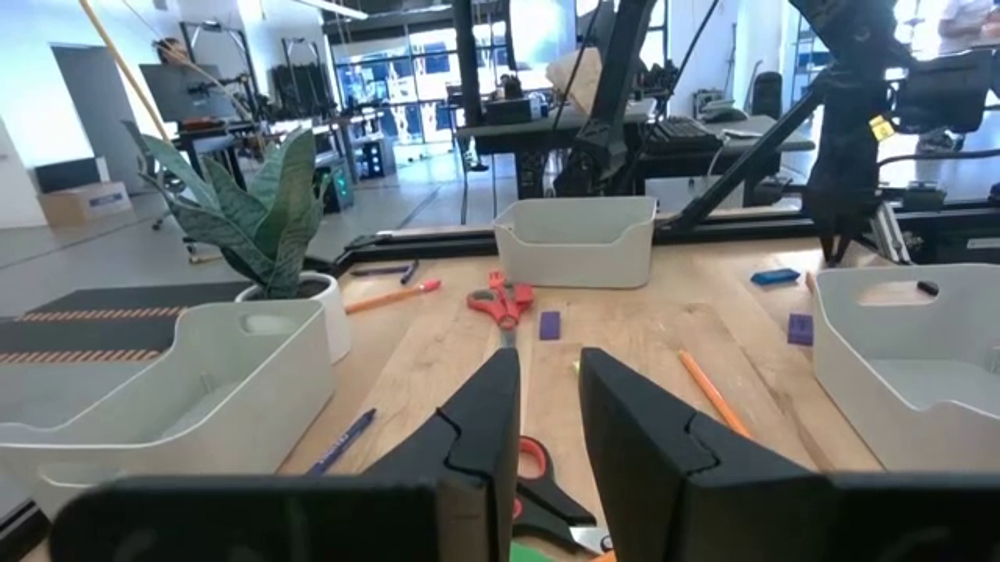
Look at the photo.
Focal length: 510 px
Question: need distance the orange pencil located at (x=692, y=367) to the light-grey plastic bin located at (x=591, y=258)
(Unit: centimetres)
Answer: 19.0 cm

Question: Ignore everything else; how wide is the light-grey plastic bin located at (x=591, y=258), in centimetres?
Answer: 17.5 cm

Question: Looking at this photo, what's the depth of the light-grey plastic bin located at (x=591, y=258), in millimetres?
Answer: 570 mm

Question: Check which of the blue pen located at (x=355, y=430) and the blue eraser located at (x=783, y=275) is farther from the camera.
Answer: The blue eraser

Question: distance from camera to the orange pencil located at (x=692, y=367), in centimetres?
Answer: 41.9 cm

